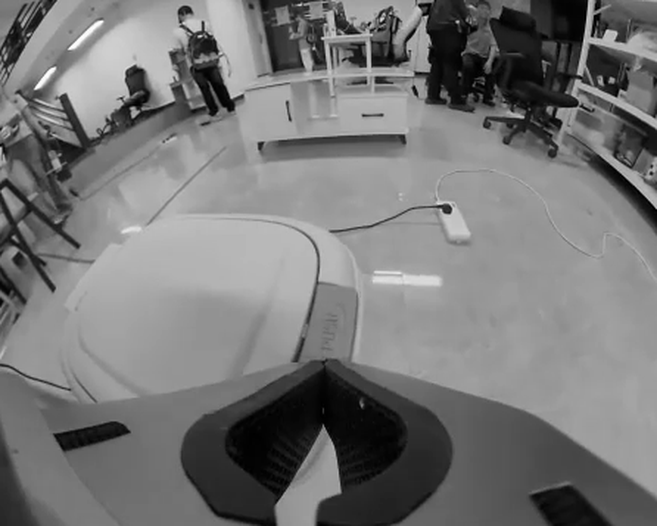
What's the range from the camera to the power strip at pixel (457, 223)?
Roughly 71.0 cm from the viewpoint.
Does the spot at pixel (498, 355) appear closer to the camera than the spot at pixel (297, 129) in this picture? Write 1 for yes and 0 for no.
1
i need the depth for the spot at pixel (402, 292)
60.3 cm from the camera.
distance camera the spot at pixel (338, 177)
Estimated at 103.6 cm.
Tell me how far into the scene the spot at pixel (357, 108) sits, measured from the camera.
I'd say 111.1 cm.
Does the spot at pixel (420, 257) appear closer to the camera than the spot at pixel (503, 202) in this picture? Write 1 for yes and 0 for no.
1
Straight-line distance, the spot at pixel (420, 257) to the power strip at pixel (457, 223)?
Somewhere around 20.2 cm.
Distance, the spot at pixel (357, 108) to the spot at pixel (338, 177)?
Somewhere around 48.8 cm.
